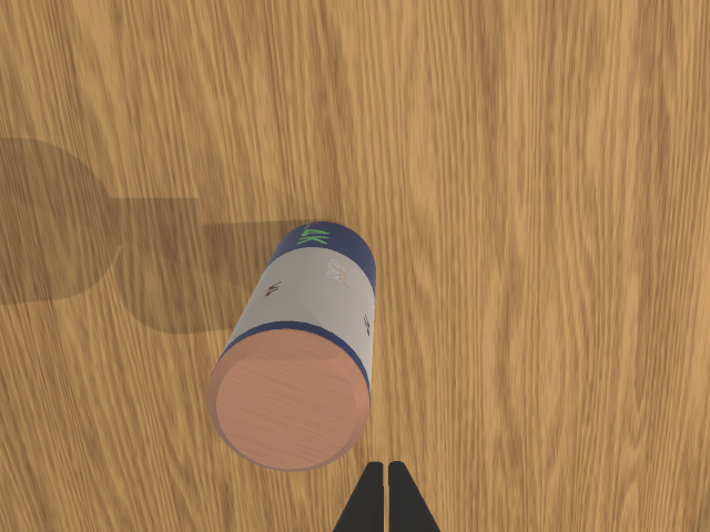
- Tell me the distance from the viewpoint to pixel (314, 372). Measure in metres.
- 0.210 metres.
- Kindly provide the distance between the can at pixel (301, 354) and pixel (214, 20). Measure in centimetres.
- 17.4 centimetres.
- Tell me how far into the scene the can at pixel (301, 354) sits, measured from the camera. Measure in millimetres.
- 208 millimetres.
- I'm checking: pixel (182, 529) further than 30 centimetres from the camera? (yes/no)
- Yes.
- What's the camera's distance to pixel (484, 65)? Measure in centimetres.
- 30.4 centimetres.
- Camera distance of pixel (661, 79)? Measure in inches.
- 11.9 inches.
